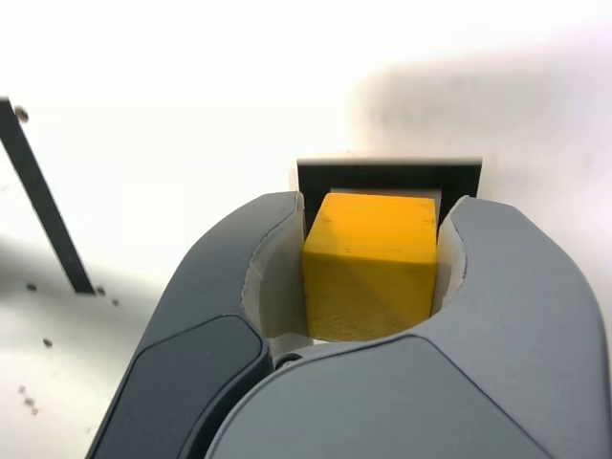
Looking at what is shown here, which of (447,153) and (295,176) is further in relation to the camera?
(295,176)

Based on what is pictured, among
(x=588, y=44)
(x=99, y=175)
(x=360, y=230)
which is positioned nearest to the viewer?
(x=360, y=230)

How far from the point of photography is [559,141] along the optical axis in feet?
0.592

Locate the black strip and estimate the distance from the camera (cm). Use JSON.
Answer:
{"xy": [42, 200], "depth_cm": 25.4}

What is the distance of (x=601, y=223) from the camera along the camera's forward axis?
0.197 m

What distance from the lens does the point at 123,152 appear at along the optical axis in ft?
0.737

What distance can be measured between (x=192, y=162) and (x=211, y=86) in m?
0.046

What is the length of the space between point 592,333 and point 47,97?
0.267 metres

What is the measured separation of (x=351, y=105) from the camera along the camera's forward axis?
0.619ft

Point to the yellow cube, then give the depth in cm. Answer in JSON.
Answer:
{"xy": [371, 276], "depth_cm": 10.8}

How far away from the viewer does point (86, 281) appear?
287mm

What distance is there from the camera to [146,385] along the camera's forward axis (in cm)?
6.4

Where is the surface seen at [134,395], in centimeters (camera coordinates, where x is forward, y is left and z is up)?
(6.3, 2.9, -2.8)

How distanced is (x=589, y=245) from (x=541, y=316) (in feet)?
0.597

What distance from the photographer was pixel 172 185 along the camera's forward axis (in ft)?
0.756

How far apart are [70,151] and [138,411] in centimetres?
22.2

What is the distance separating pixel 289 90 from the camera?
0.190 meters

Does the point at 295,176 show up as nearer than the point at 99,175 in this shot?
Yes

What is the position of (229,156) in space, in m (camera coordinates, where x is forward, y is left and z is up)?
(0.214, 0.042, 0.042)
